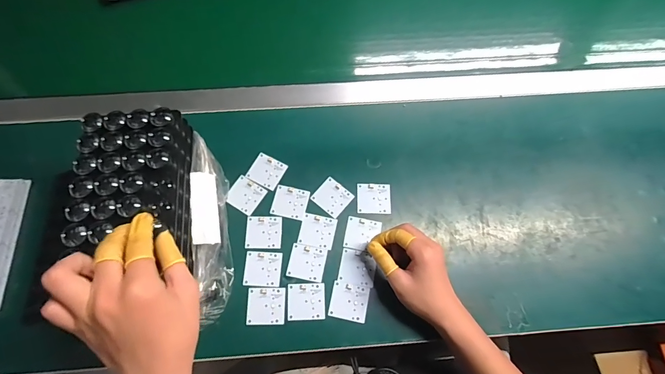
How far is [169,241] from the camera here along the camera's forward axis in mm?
313

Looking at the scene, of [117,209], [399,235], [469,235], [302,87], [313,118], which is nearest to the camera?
[117,209]

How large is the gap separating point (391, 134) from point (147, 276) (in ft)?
1.22

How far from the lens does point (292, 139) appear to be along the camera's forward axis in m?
0.51

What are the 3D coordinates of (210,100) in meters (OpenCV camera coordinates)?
(-0.193, -0.137, 0.542)

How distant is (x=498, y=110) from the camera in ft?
1.69

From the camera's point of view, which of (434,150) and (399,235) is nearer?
(399,235)

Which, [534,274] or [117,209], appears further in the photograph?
[534,274]

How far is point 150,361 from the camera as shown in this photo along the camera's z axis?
0.26 m

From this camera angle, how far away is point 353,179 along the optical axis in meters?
0.50

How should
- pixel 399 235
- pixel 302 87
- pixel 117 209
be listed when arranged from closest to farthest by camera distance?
1. pixel 117 209
2. pixel 399 235
3. pixel 302 87

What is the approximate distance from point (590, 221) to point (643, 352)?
316 millimetres

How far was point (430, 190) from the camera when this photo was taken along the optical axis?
48.8cm

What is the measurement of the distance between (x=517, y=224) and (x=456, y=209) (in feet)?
0.28

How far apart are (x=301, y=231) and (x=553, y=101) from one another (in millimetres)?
446

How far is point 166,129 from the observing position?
1.170 feet

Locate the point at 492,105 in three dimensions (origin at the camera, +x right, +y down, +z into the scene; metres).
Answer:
(0.241, -0.124, 0.517)

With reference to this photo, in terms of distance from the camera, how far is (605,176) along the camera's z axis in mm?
499

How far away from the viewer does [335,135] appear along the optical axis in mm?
517

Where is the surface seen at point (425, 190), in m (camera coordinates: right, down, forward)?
(0.133, 0.005, 0.488)

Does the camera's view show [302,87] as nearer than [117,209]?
No

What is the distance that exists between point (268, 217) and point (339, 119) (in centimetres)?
18.1

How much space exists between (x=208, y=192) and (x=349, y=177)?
0.20 meters
